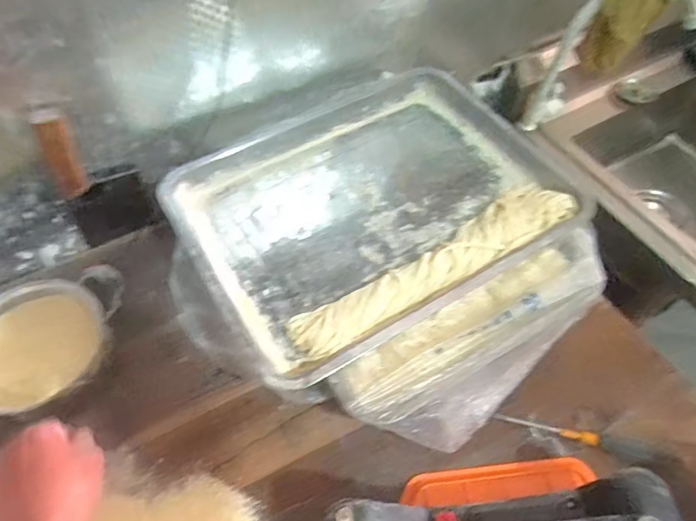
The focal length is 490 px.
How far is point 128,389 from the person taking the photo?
1.880ft

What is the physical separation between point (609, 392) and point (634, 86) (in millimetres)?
747

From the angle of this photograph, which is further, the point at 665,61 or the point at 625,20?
the point at 665,61

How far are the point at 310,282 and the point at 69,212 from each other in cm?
34.4

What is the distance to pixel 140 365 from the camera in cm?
58.9

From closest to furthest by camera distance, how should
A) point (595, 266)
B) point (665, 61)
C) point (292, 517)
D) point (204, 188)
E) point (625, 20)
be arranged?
point (292, 517) < point (595, 266) < point (204, 188) < point (625, 20) < point (665, 61)

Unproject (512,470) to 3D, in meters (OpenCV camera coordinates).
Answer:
(0.172, 0.219, 0.516)

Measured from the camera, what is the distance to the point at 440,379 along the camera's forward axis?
505 mm

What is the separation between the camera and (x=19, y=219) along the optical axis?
2.022 feet

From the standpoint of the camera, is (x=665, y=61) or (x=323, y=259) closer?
(x=323, y=259)

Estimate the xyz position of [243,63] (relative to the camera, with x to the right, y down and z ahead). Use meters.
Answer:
(-0.132, -0.249, 0.624)

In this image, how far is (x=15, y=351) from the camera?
1.831 ft

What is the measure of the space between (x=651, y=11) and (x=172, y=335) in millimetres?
830

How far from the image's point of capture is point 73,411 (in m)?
0.548

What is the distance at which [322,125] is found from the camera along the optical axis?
704 millimetres

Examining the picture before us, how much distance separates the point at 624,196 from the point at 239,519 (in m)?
0.778

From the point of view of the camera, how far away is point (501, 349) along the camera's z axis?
1.717ft

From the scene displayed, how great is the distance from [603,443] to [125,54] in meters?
0.666

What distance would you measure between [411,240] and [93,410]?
1.349 feet

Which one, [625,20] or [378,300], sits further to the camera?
[625,20]

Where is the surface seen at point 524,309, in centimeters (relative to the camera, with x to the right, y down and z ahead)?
(18.6, 5.2, 51.9)

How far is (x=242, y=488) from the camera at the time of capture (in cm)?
51.8

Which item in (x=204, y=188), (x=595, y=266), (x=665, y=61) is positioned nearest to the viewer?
(x=595, y=266)
